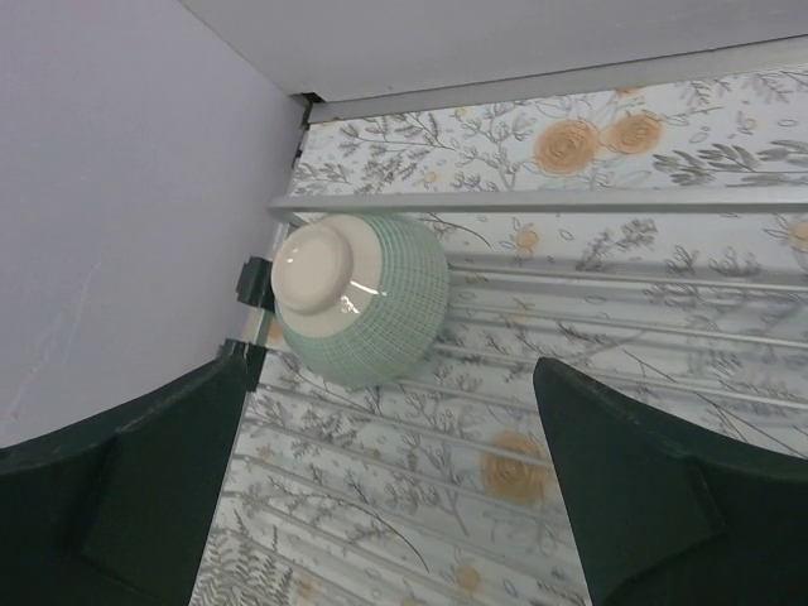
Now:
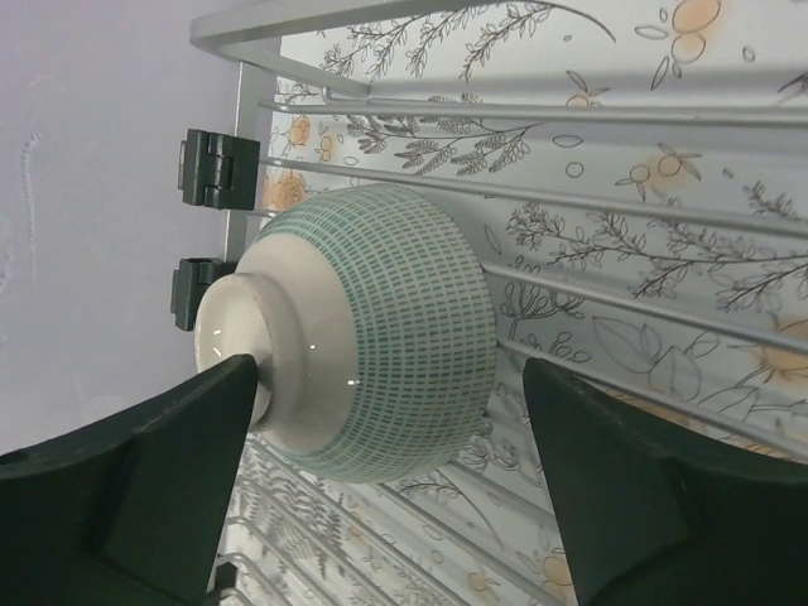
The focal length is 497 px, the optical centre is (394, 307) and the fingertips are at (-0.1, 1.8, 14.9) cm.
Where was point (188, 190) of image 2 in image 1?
[243, 292]
